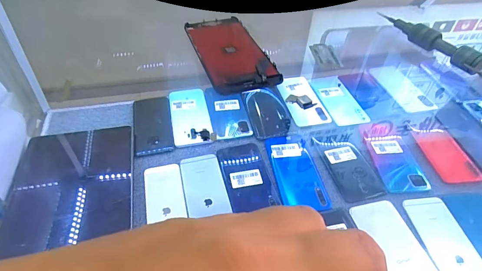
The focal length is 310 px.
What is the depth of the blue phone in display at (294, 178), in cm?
53.3
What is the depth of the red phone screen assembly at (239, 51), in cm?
27.5
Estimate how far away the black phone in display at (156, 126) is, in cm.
60.9
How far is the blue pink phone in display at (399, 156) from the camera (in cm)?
55.7
